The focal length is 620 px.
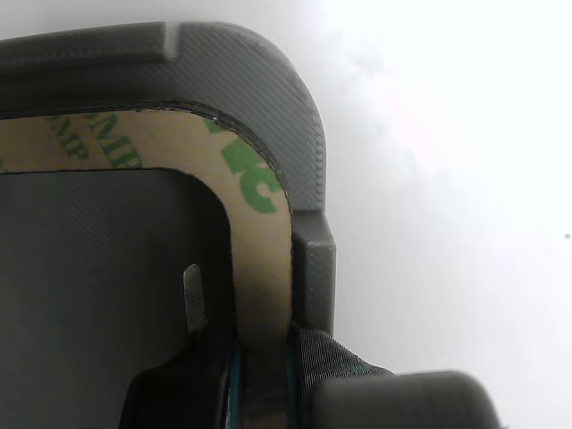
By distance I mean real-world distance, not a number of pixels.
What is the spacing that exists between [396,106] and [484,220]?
0.05 metres

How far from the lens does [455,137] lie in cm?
19.5

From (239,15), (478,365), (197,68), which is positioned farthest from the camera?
(478,365)

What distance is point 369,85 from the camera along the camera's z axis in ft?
0.62

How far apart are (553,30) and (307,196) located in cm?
11.3

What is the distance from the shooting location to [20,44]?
0.11 m

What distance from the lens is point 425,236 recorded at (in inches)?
8.08

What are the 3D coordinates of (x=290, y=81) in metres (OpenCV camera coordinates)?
(-0.001, -0.033, 0.135)

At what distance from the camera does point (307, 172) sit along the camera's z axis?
0.462ft

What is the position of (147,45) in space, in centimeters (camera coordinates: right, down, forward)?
(-2.9, -3.5, 11.1)

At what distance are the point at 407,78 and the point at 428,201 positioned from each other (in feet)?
0.14

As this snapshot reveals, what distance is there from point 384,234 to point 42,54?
0.13m

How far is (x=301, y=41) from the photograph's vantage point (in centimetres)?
18.2

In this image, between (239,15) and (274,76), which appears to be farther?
(239,15)

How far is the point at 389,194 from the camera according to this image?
20.0 centimetres

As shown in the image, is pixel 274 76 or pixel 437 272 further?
pixel 437 272

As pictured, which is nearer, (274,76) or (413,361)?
(274,76)

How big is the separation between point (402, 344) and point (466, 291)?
0.099 ft

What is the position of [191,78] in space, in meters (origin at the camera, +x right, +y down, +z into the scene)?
(-0.023, -0.034, 0.133)

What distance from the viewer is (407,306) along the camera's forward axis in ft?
0.70

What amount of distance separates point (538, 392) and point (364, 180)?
4.75 inches

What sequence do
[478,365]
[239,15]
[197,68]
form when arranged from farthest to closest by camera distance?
1. [478,365]
2. [239,15]
3. [197,68]

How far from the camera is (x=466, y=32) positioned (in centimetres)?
18.3
